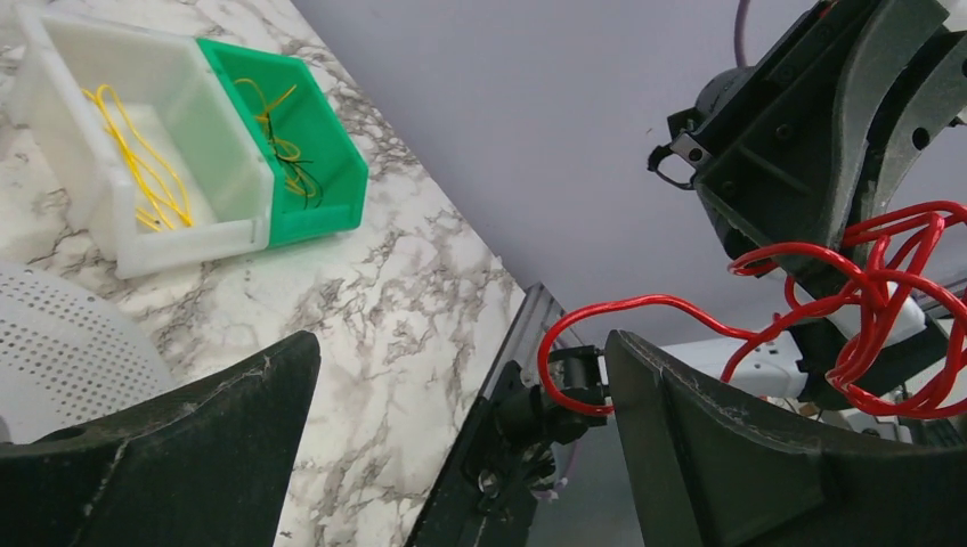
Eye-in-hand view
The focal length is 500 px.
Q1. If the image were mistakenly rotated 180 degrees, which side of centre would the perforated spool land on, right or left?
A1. Right.

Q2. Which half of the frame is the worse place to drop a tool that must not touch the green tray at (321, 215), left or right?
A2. Left.

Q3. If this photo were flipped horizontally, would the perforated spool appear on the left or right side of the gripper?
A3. Right.

